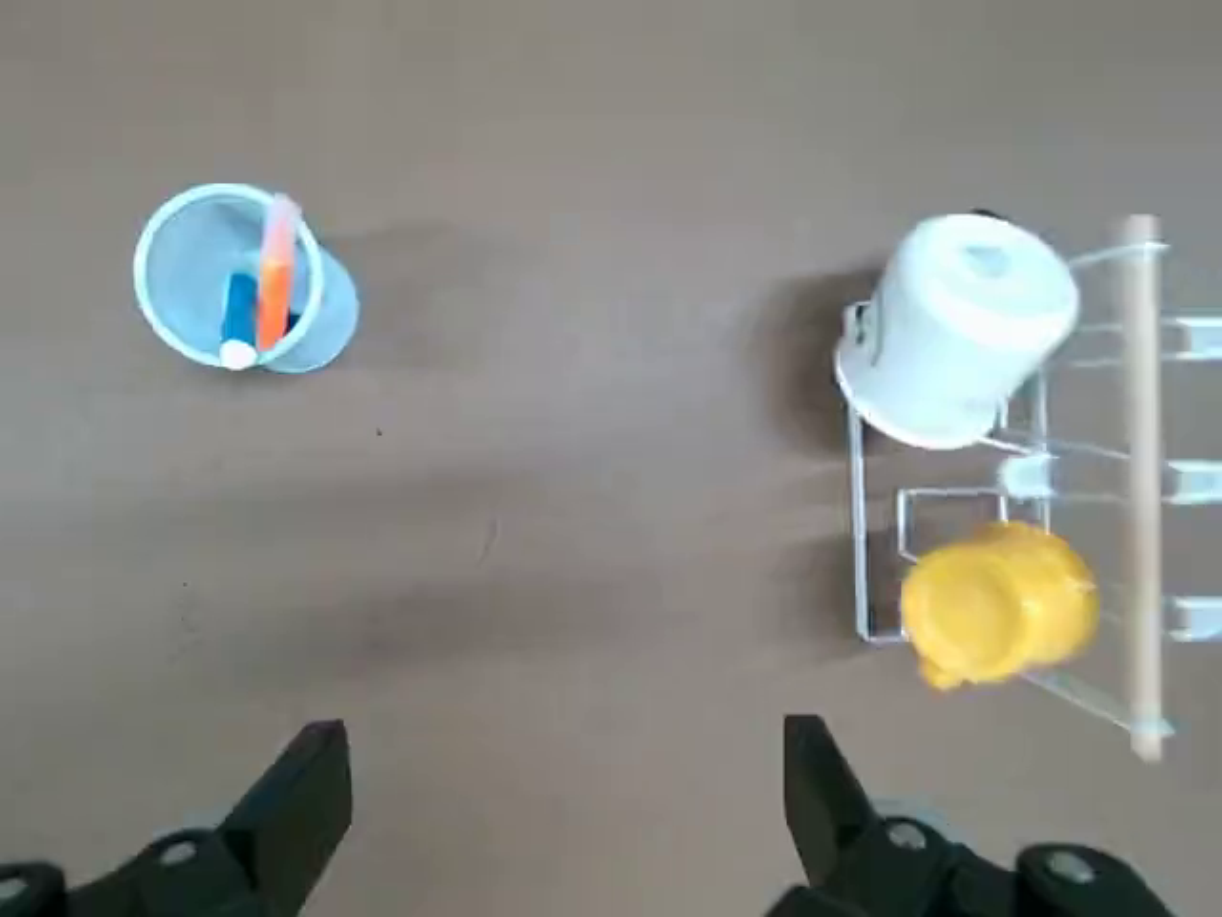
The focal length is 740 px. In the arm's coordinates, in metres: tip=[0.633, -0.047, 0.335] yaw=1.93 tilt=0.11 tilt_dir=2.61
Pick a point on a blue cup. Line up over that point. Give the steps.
Blue cup: at (201, 237)
Where the gripper would land: (559, 522)
Gap right in the image ~ -0.187 m
Gap up in the image ~ 0.162 m
Image right, in the arm's axes = (cos(yaw), sin(yaw)) = (cos(1.93), sin(1.93)) = (-0.352, 0.936)
Image up, in the arm's axes = (-sin(yaw), cos(yaw)) = (-0.936, -0.352)
Move = gap right * image right + gap up * image up = -0.187 * (-0.352, 0.936) + 0.162 * (-0.936, -0.352) = (-0.086, -0.232) m
Target = tip + move = (0.633, -0.047) + (-0.086, -0.232) = (0.547, -0.279) m
Distance to move = sqrt((-0.086)**2 + (-0.232)**2) = 0.247 m
Lined up before the move (within 0.02 m)? 0.247 >= 0.02, so no
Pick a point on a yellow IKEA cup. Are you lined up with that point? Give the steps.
Yellow IKEA cup: at (999, 602)
Where the gripper would land: (559, 522)
Gap right in the image ~ 0.204 m
Gap up in the image ~ -0.021 m
Image right, in the arm's axes = (cos(yaw), sin(yaw)) = (cos(1.93), sin(1.93)) = (-0.352, 0.936)
Image up, in the arm's axes = (-sin(yaw), cos(yaw)) = (-0.936, -0.352)
Move = gap right * image right + gap up * image up = 0.204 * (-0.352, 0.936) + (-0.021) * (-0.936, -0.352) = (-0.052, 0.198) m
Target = tip + move = (0.633, -0.047) + (-0.052, 0.198) = (0.581, 0.151) m
Distance to move = sqrt((-0.052)**2 + 0.198**2) = 0.205 m
Lined up (within 0.02 m)? 0.205 >= 0.02, so no
